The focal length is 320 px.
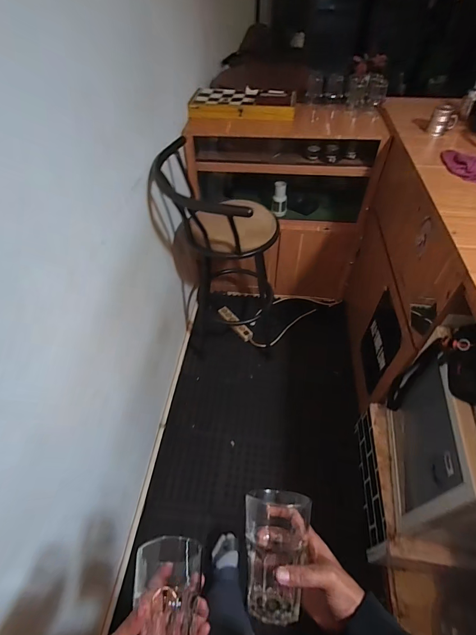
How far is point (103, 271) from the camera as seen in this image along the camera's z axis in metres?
0.896

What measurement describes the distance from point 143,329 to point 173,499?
76.6cm

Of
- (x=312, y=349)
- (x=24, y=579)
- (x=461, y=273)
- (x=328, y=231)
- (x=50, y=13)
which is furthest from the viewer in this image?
(x=312, y=349)

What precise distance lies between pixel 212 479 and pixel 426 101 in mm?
1915

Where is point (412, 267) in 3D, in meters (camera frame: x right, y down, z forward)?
(0.614, -0.174, 1.128)

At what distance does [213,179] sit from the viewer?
6.651ft

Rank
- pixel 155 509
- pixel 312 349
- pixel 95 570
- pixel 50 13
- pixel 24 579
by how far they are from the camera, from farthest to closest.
pixel 312 349 → pixel 155 509 → pixel 95 570 → pixel 24 579 → pixel 50 13

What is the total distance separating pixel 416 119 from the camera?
4.543ft

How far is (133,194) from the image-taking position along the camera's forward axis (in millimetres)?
1000

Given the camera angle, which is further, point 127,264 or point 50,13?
point 127,264

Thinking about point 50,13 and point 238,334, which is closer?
point 50,13

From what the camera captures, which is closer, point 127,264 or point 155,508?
point 127,264

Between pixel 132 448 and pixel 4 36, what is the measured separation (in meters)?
1.166

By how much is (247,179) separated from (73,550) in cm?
195.4

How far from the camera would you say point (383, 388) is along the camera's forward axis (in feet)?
4.043

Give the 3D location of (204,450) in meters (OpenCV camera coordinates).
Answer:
(-0.156, 0.611, 1.480)

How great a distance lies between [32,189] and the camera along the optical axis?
25.65 inches

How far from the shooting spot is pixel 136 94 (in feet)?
3.045

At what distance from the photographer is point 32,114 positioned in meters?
0.631

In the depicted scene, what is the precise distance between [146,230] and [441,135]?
48.71 inches

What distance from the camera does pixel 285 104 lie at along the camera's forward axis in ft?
5.041

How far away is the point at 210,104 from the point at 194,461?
1.698 meters

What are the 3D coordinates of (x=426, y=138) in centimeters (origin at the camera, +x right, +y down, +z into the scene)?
(77.6, -73.4, 132.0)
